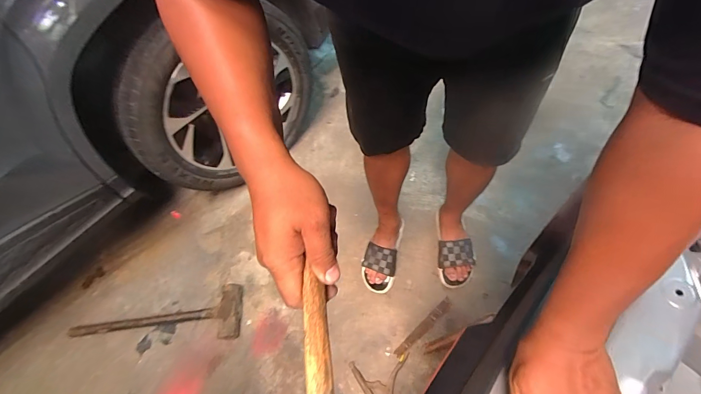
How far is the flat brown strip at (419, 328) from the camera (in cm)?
107.3
